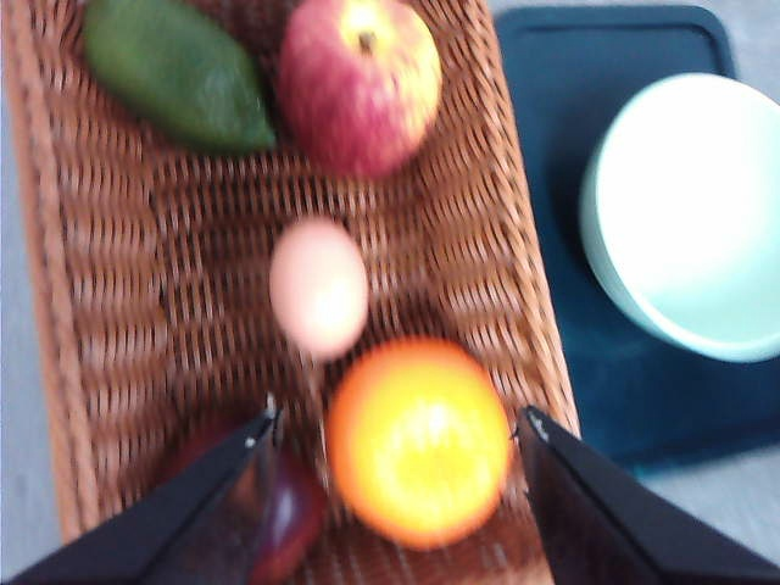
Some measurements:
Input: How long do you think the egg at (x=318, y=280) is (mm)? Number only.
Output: 62
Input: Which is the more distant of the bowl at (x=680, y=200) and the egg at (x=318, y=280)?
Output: bowl
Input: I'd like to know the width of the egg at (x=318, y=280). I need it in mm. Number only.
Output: 42
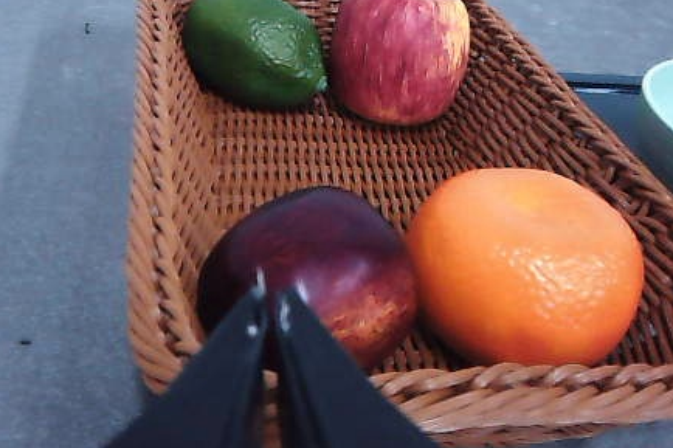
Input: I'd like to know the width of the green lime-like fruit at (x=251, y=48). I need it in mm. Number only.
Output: 79
